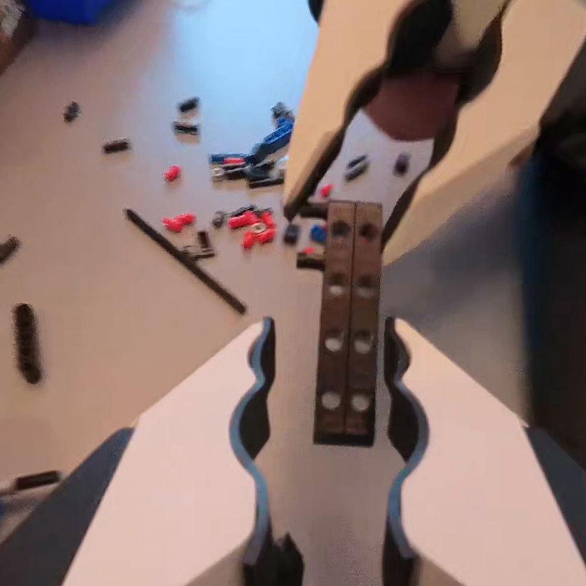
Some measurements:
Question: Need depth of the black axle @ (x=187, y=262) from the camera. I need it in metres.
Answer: Approximately 0.264 metres

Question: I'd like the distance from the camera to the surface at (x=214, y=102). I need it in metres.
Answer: Approximately 0.382 metres

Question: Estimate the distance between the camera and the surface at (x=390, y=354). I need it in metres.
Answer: Approximately 0.120 metres

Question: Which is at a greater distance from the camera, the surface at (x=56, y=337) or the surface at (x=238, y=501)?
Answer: The surface at (x=56, y=337)

